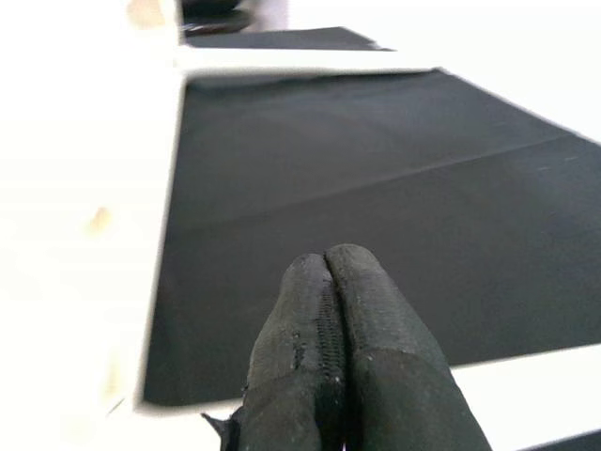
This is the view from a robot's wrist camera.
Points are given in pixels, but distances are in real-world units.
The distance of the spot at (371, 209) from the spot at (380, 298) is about 29.3 centimeters.
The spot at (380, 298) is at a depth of 7.0 centimeters.
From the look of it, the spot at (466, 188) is 38.4 centimeters from the camera.
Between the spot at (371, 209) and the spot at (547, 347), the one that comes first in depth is the spot at (547, 347).
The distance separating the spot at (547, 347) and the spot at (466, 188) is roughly 17.8 centimeters.
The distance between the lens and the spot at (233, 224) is 33.9 centimeters.
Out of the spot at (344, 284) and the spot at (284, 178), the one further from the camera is the spot at (284, 178).
